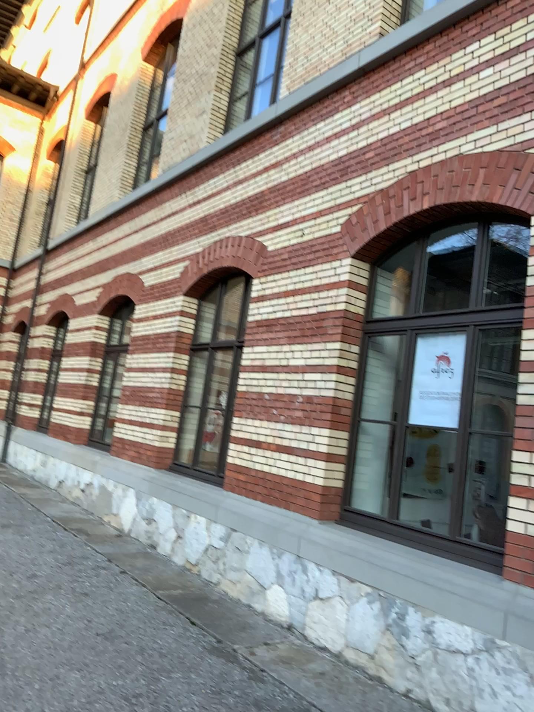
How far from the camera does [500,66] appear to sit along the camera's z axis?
427cm

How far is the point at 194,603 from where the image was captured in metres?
4.98

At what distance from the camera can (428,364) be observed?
15.5ft

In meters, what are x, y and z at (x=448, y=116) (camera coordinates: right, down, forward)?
(1.42, -1.81, 4.62)

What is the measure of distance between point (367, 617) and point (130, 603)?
1.95 m

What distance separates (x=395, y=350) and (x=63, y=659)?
3258 mm

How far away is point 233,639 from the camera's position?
4320 mm

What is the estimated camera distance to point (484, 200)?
13.9 feet

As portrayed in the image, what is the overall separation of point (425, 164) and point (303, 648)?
12.5 feet

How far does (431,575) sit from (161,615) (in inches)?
85.8

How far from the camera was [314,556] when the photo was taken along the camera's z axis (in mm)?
4746

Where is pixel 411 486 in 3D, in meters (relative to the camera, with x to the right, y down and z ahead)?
(1.16, 1.10, 4.69)

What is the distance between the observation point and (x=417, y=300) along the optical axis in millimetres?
4934

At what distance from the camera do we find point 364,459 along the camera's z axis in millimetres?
4961

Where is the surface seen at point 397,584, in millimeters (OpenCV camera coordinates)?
(904, 1618, 4047)

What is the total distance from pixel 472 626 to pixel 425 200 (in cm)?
306

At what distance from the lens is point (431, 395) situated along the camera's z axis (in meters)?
4.66
